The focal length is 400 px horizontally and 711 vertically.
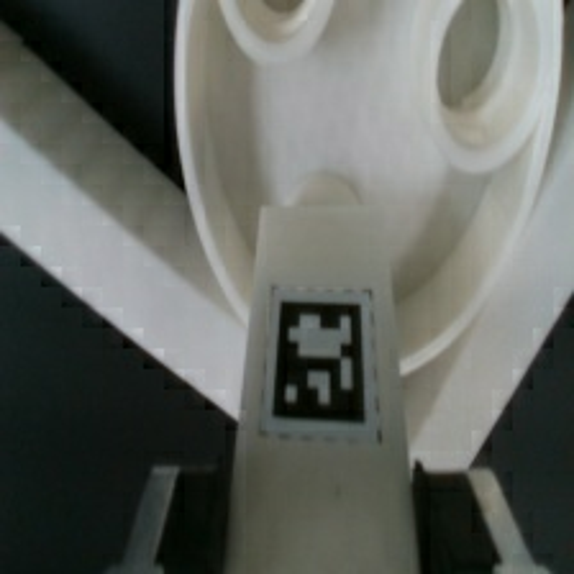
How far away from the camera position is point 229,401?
138mm

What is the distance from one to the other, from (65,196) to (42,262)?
0.016 metres

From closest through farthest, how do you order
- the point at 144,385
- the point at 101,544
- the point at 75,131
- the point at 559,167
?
the point at 559,167, the point at 75,131, the point at 144,385, the point at 101,544

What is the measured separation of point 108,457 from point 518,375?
0.168 meters

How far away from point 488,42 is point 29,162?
13.7 cm

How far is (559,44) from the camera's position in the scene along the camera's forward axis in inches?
4.06

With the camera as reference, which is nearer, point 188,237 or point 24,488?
point 188,237

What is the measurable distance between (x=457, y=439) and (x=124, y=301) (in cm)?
11.2

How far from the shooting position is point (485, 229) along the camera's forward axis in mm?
126

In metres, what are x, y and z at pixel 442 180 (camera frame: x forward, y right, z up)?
(0.137, 0.051, 0.019)

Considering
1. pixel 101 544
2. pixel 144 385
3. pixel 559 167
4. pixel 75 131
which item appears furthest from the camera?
pixel 101 544

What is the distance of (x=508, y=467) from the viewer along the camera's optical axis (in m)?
0.177

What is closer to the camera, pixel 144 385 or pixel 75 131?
pixel 75 131

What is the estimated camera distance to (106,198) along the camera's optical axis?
4.95 inches

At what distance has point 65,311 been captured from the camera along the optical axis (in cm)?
16.6

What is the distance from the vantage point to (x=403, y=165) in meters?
0.136

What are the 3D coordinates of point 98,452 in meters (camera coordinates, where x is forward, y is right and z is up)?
(0.185, -0.088, -0.044)

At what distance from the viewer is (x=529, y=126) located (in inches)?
4.35

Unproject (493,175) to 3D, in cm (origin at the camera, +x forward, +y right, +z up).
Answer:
(12.8, 6.4, 1.9)

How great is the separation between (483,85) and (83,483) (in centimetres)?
19.1

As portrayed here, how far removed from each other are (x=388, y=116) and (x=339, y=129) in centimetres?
1.6

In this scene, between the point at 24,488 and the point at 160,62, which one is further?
the point at 24,488

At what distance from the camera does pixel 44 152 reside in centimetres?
12.1
